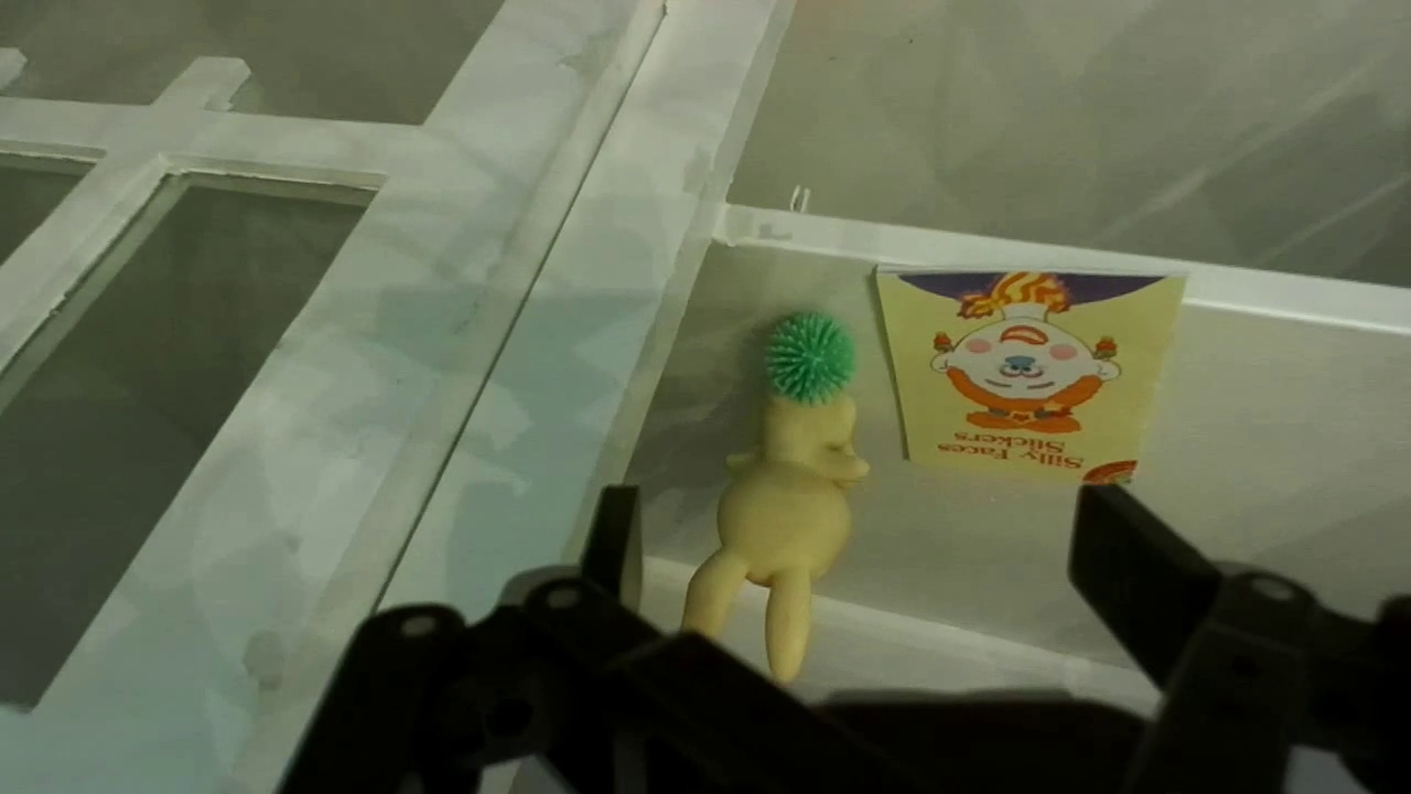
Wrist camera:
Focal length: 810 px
Input: Scanning the picture left to right like English text, which would you reach first, the green toy at column 810, row 356 or the sticker book at column 1025, row 371?
Output: the green toy
Input: Suppose a coordinate system puts the sticker book at column 1025, row 371 at a higher x than the green toy at column 810, row 356. Toward which image side, right or left, does x increase?
Output: right
